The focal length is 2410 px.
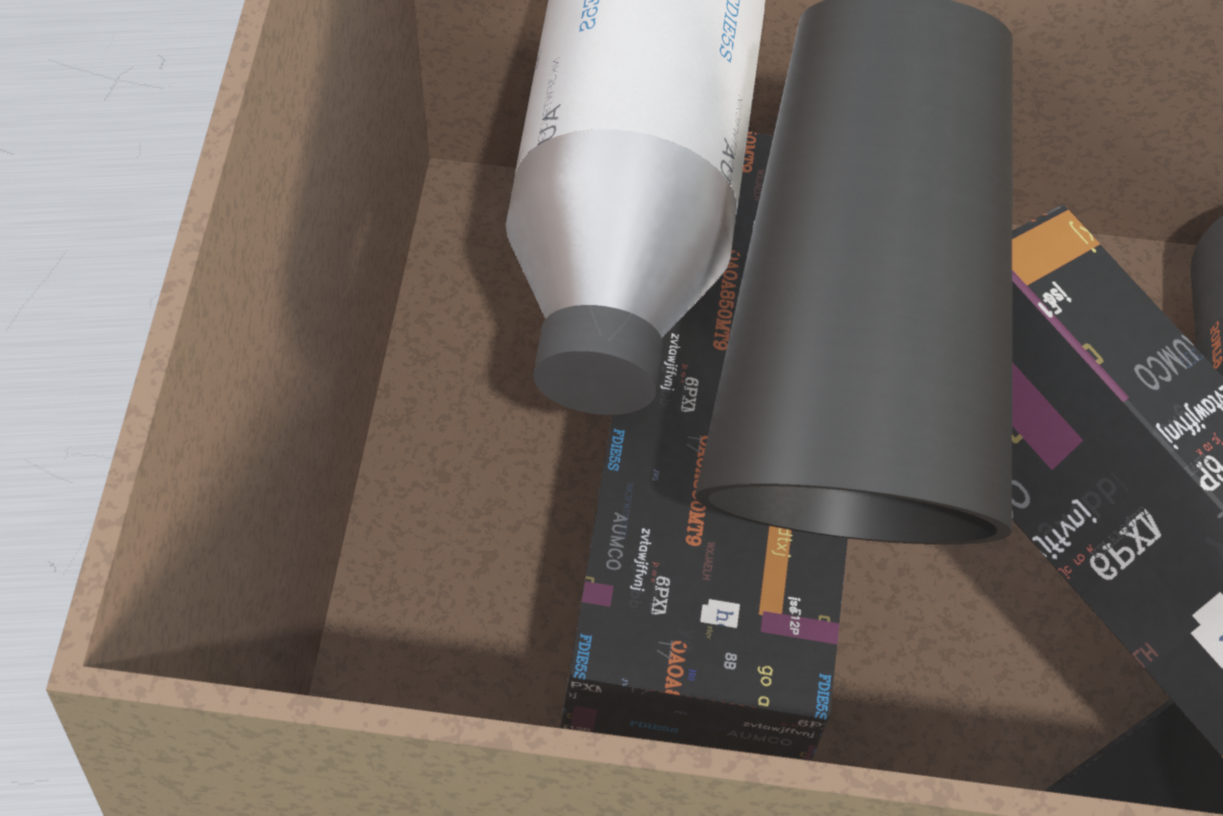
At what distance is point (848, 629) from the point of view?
2.272 ft

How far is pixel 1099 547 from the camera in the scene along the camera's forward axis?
555 millimetres

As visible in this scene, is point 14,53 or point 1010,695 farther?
point 14,53

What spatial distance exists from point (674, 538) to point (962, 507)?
111 millimetres

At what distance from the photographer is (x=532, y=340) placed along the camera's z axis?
744 mm

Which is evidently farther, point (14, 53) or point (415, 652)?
point (14, 53)

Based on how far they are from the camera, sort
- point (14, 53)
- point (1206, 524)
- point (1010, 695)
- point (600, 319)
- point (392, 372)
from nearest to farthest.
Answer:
point (1206, 524), point (600, 319), point (1010, 695), point (392, 372), point (14, 53)

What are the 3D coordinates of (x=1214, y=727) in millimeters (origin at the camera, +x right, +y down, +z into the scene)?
(138, 73, 551)

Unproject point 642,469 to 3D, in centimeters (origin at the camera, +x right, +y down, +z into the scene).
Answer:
(0.8, 1.5, 59.9)

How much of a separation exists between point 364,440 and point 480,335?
52 millimetres

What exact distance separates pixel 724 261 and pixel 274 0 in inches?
5.21

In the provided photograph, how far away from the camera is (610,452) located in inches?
23.65

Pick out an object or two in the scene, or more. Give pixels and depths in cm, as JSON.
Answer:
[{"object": "cup", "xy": [878, 288], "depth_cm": 50.1}]

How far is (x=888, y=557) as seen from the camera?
705mm

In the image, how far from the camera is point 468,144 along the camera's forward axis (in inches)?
30.43

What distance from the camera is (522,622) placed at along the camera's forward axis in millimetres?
693

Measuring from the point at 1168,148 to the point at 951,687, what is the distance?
0.178 metres

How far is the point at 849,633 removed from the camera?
69.2cm
